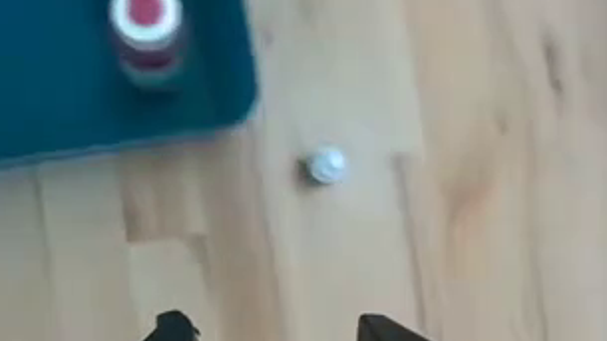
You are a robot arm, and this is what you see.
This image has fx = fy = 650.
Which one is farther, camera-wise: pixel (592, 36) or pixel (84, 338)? Pixel (592, 36)
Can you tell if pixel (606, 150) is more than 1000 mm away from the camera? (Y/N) N
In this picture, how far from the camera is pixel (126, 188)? 353 mm
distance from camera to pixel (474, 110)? 390 mm
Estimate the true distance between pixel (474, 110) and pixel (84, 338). 257 mm
